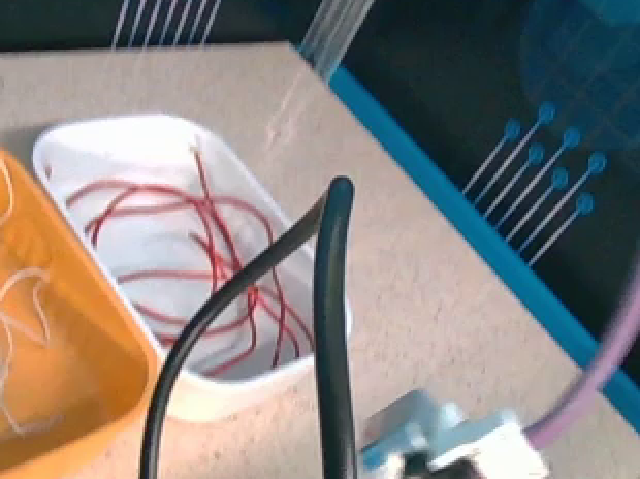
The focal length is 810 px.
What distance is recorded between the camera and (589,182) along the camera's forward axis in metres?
0.793

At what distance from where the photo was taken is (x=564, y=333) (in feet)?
2.658

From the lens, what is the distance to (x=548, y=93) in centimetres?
80.8

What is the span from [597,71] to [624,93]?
35 mm

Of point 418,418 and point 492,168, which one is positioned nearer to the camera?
point 418,418

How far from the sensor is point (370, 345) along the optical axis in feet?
2.158

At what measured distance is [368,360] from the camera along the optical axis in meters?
0.646

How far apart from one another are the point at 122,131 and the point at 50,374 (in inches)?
8.11

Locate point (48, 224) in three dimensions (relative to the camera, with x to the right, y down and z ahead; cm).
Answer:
(-17.4, -1.0, 51.9)

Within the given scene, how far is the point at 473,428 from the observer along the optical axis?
9.55 inches

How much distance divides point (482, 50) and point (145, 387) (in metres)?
0.555

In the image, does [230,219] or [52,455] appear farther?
[230,219]

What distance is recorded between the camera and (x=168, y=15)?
0.813 metres

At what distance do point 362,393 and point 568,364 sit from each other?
249mm

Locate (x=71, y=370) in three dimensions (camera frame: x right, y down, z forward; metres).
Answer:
(-0.160, 0.084, 0.514)

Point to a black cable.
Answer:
(331, 407)

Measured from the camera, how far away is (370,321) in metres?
0.678

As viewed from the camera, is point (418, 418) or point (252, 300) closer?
point (418, 418)
